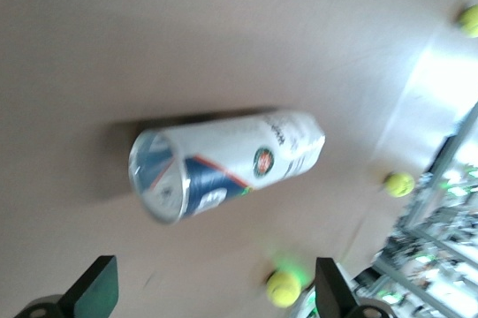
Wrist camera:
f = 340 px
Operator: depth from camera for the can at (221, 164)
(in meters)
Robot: 0.283 m
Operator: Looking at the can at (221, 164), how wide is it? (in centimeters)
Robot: 7.0 cm
